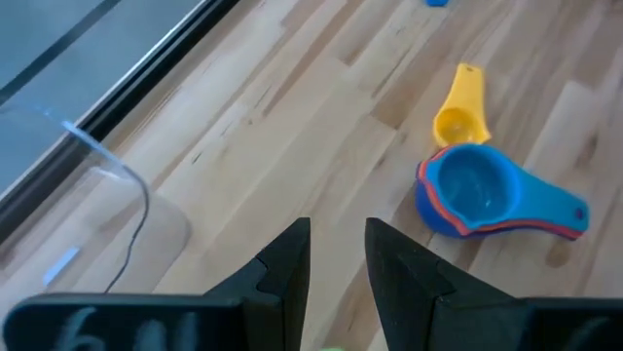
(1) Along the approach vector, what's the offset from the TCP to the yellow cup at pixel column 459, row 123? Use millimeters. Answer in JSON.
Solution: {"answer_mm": 247}
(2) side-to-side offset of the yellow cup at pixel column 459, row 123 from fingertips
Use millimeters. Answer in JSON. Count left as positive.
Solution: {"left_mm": -149}
